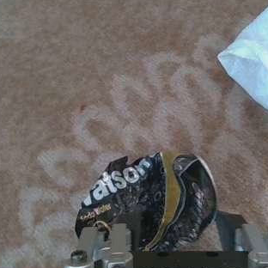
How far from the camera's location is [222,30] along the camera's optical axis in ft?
1.027

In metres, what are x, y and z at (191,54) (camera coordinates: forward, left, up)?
(0.311, -0.054, 0.073)

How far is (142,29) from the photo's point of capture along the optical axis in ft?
1.138

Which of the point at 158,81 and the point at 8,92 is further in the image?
the point at 8,92

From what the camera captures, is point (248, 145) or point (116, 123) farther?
point (116, 123)

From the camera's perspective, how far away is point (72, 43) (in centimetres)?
37.0

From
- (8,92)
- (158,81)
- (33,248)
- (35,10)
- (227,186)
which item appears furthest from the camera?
(35,10)

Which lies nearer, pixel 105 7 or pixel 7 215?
pixel 7 215

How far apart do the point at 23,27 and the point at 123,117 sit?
0.632 ft

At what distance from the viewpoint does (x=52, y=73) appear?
358 millimetres

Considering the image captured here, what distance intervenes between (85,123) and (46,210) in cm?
8.3

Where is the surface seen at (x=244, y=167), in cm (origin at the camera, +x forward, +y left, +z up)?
(24.6, -8.3, -2.5)

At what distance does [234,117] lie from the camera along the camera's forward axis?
268mm

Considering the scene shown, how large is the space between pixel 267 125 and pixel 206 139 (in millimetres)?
49

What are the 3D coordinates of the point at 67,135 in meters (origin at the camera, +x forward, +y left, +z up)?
(0.315, 0.060, -0.001)

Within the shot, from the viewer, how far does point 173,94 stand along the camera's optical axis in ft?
0.979

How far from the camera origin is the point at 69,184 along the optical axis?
0.949 feet

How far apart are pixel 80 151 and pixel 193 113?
0.343 ft

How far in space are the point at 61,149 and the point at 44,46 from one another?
0.135 metres

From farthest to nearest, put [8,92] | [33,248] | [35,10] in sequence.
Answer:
1. [35,10]
2. [8,92]
3. [33,248]

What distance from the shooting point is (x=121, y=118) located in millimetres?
304

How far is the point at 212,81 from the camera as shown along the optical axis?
29.1cm

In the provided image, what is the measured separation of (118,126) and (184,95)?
0.210 ft
